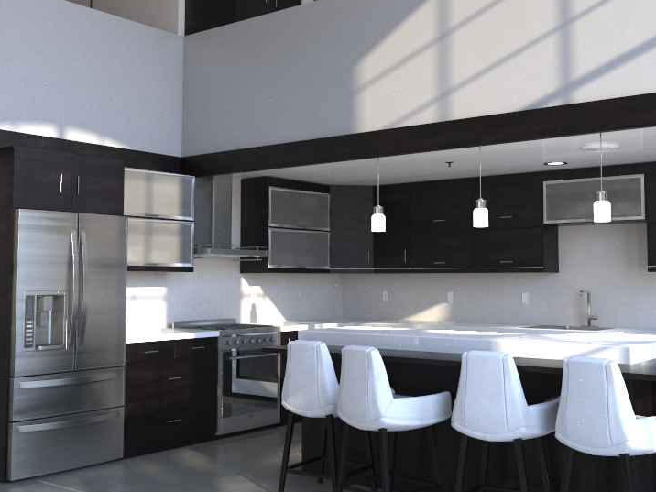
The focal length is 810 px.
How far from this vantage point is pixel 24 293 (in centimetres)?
540

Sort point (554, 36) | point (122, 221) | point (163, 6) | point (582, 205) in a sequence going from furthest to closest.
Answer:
point (163, 6) > point (582, 205) > point (122, 221) > point (554, 36)

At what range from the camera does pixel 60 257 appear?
5.59 m

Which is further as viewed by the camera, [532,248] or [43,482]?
[532,248]

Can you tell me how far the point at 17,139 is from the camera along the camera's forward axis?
20.0ft

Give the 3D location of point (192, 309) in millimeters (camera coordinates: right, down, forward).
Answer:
(-1214, 567, 7396)

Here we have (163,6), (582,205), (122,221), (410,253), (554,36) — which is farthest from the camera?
(410,253)

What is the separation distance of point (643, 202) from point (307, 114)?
287 cm

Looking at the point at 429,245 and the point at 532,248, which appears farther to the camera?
the point at 429,245

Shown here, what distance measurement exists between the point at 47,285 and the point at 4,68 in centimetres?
172

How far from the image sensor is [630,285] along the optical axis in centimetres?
701

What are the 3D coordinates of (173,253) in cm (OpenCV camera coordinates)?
(-127, 6, 678)

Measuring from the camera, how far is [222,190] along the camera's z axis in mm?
7293

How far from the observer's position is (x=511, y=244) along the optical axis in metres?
7.39

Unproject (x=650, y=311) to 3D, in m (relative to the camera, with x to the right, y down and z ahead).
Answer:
(2.78, 0.56, 6.89)

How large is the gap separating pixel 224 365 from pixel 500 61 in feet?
10.8

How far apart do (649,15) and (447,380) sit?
8.11 feet

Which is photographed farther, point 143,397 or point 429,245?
point 429,245

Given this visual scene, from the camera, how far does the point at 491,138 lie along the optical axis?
5302 mm

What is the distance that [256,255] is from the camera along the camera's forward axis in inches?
287

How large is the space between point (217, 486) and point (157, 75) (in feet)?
11.9

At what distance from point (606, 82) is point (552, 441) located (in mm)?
2152

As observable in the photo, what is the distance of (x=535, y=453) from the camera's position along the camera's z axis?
445 cm
